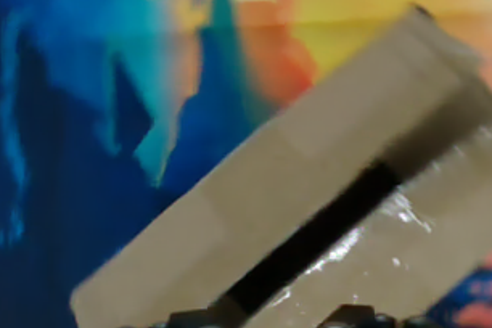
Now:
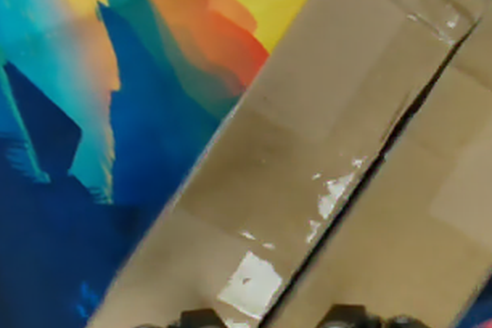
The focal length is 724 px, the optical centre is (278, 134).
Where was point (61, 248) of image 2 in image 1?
[113, 211]
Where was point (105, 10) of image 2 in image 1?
[203, 31]
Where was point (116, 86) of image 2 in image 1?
[192, 92]
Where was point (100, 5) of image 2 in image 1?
[200, 27]
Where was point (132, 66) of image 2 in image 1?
[209, 80]
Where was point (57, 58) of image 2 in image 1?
[155, 59]
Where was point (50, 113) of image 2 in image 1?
[137, 101]
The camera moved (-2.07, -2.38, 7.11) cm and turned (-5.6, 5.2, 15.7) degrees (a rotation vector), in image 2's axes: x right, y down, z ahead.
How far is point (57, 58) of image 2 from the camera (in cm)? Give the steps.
In image 1: (155, 59)
Lens distortion: small
Without the rotation = (155, 59) rotated by (5.6, -5.2, -15.7) degrees = (59, 32)
Parallax in y = 32 − 58 = -26 px
Pixels from centre = 32 − 134 = -102 px
Depth = (focal length × move down − pixels from centre × move ahead) / parallax = (724 × (-2.38) − (-102) × 7.11) / (-26) = (-1723.12 − (-725.22)) / (-26) = -997.9 / (-26) = 38.4 cm
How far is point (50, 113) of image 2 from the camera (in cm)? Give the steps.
In image 1: (137, 101)
Lens distortion: small
Without the rotation = (137, 101) rotated by (5.6, -5.2, -15.7) degrees = (53, 79)
Parallax in y = 79 − 113 = -34 px
Pixels from centre = 79 − 134 = -55 px
Depth = (focal length × move down − pixels from centre × move ahead) / parallax = (724 × (-2.38) − (-55) × 7.11) / (-34) = (-1723.12 − (-391.05)) / (-34) = -1332.07 / (-34) = 39.2 cm
